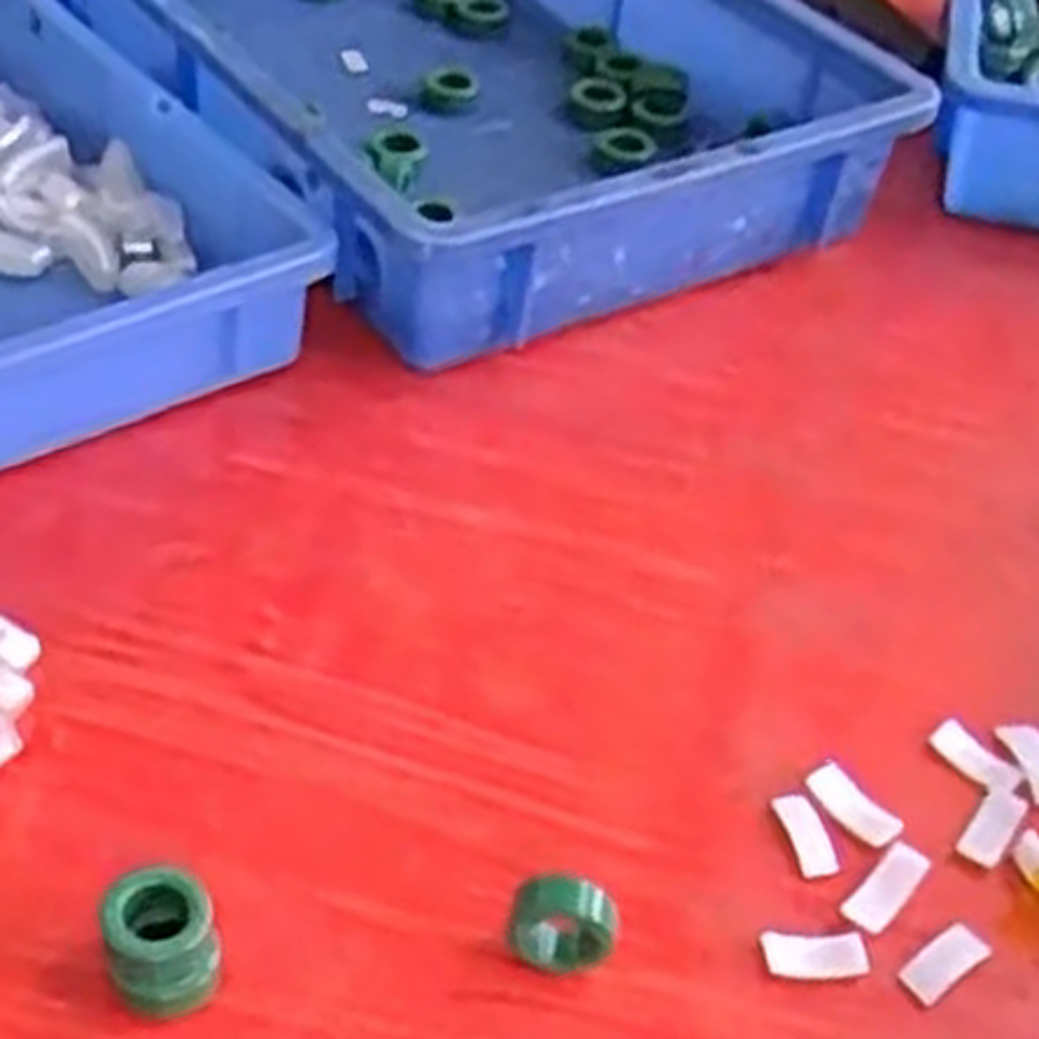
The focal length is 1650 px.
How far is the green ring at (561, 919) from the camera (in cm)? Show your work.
Endpoints: (505, 927), (618, 926)
Real size: about 3.2 cm
Apparent size = sqrt((618 - 505)^2 + (927 - 926)^2) = 113 px
Depth = focal length * real size / apparent size = 1650 * 3.2 / 113 = 46.7 cm
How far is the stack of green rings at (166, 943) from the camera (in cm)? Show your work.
Endpoints: (159, 866), (159, 1020)
Real size: about 4.3 cm
Apparent size = 1020 - 866 = 154 px
Depth = focal length * real size / apparent size = 1650 * 4.3 / 154 = 46.1 cm
